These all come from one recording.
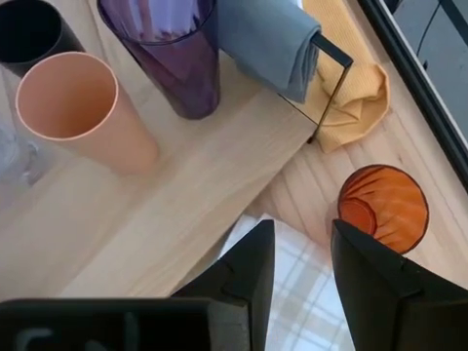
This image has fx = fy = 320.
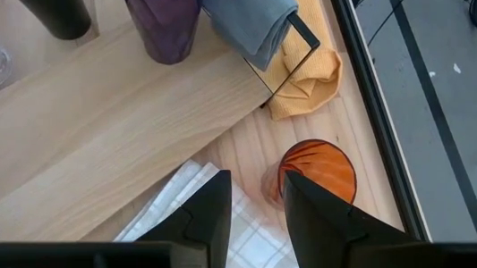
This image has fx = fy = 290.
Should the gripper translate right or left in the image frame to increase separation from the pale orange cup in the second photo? left
